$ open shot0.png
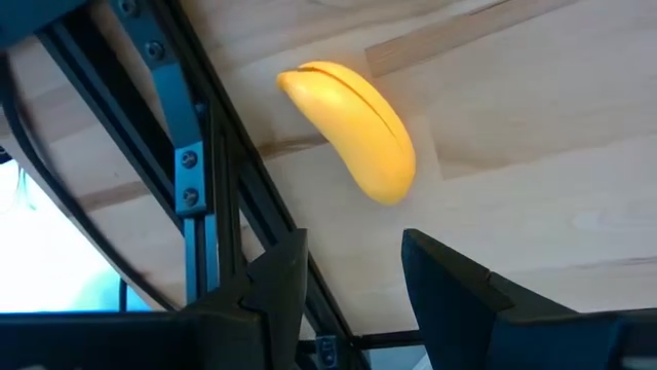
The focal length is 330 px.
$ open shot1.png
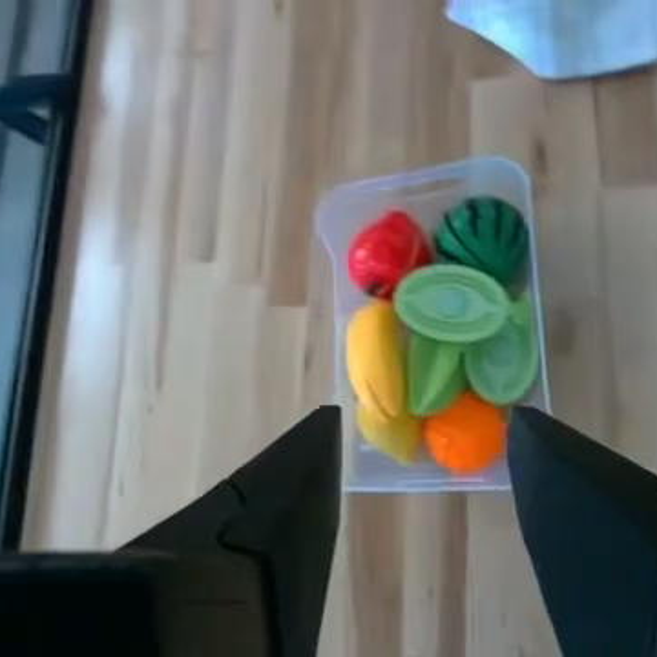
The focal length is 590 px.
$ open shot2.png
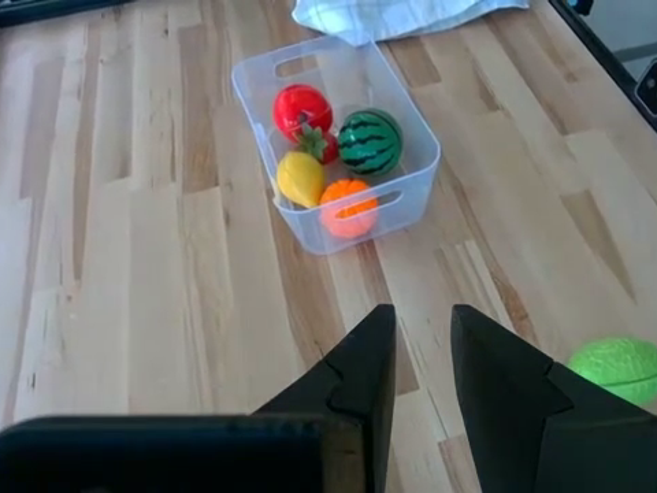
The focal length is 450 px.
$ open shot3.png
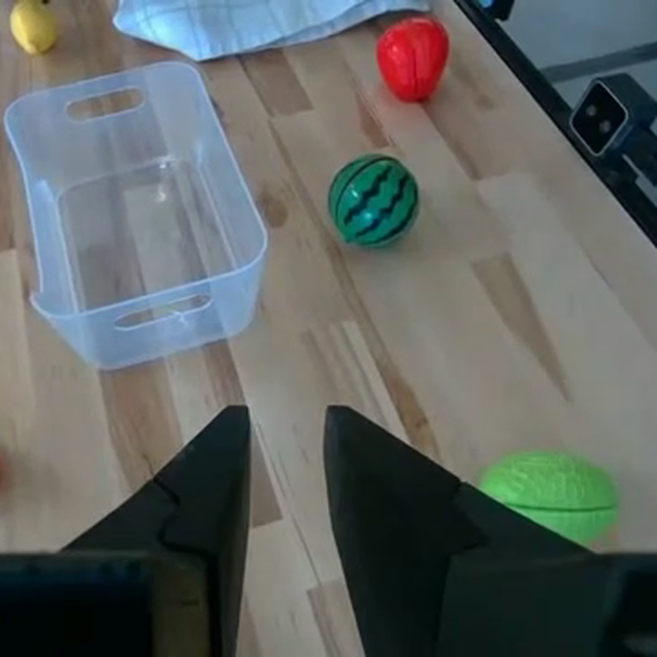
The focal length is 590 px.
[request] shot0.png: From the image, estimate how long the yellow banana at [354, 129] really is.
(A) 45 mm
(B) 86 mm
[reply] B
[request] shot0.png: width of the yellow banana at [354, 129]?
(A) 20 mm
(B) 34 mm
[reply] B
